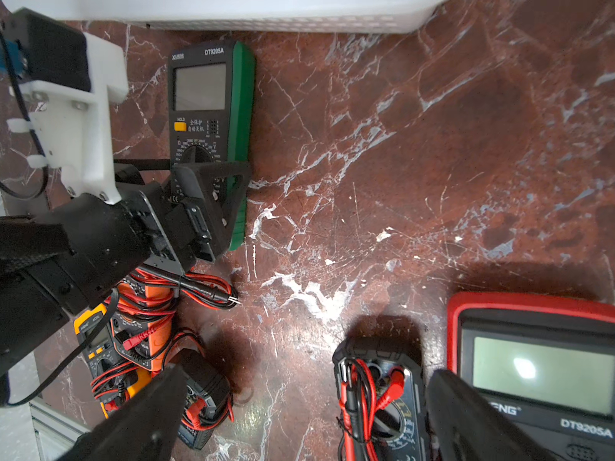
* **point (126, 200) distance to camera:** 16.6 cm.
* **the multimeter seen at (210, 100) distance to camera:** 22.7 cm.
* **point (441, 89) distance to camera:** 17.8 cm.
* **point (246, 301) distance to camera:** 27.2 cm.
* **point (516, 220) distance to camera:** 17.0 cm.
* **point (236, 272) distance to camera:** 27.2 cm.
